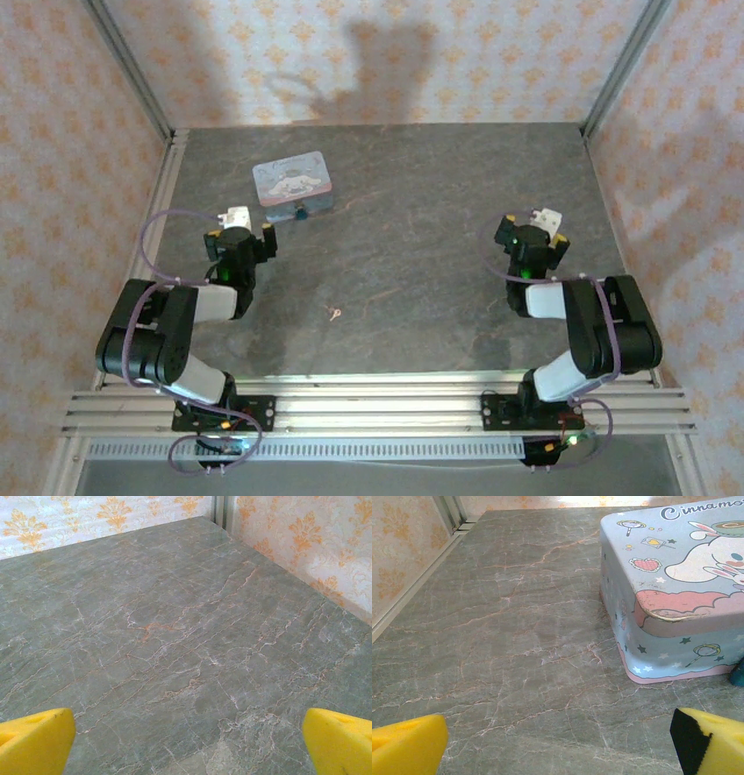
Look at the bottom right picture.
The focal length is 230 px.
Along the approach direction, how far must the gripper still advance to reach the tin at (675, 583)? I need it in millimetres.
66 millimetres ahead.
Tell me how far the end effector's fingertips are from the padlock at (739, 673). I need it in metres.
Something like 0.145 metres.
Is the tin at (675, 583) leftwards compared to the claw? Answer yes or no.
no
